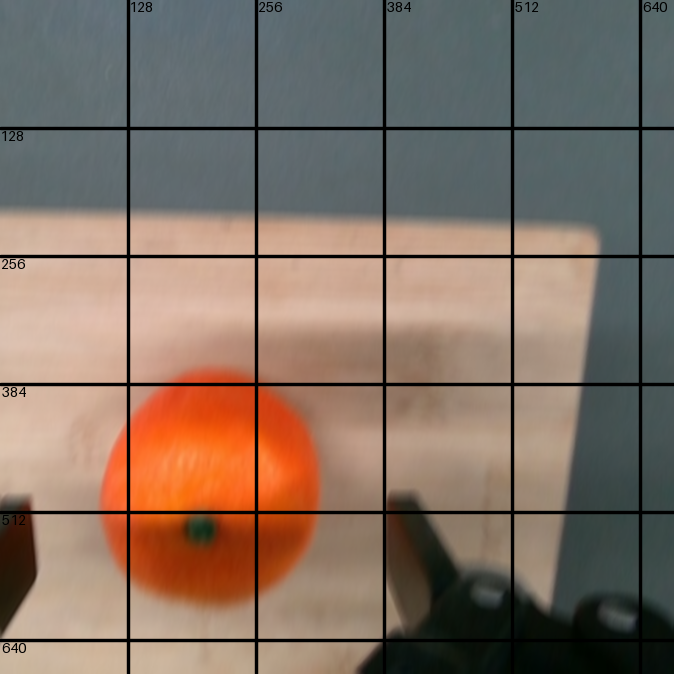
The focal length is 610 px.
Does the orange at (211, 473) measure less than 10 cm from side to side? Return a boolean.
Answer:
true
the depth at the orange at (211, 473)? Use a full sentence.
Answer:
The range from the camera to the orange at (211, 473) is 17.0 cm.
